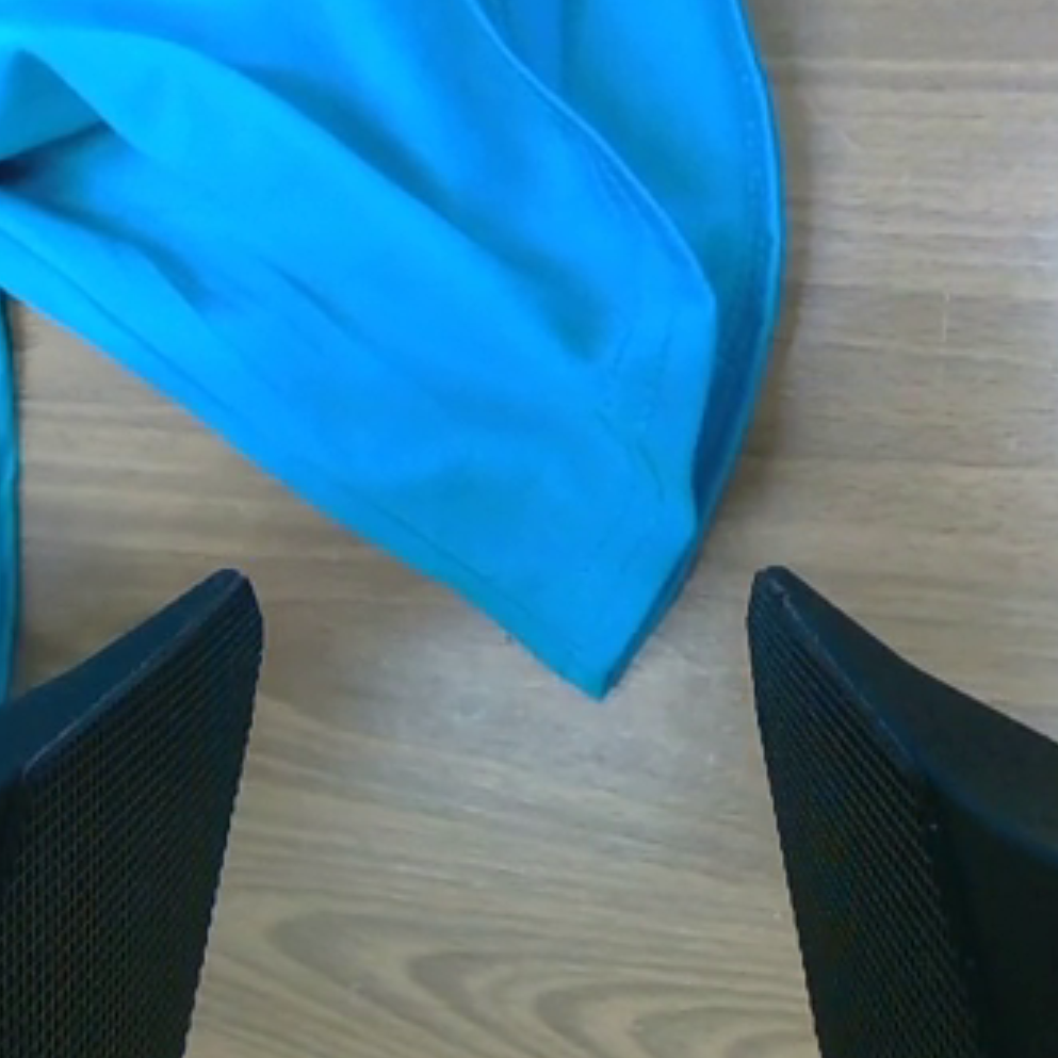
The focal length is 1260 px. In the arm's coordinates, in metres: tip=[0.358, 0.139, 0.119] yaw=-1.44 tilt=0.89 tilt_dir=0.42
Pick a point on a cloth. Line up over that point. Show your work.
Cloth: at (257, 14)
Spot straight below the gripper: (674, 523)
Offset right in the picture: about -0.091 m
Offset up in the picture: about 0.106 m
Picture right, in the arm's axes = (cos(yaw), sin(yaw)) = (cos(-1.44), sin(-1.44)) = (0.130, -0.991)
Picture up, in the arm's axes = (-sin(yaw), cos(yaw)) = (0.991, 0.130)
Move = offset right * picture right + offset up * picture up = -0.091 * (0.130, -0.991) + 0.106 * (0.991, 0.130) = (0.093, 0.104) m
Goal = tip + move = (0.358, 0.139) + (0.093, 0.104) = (0.451, 0.243) m
Length of the move = sqrt(0.093^2 + 0.104^2) = 0.140 m
Lined up to begin with (within 0.02 m)? 0.140 >= 0.02, so no
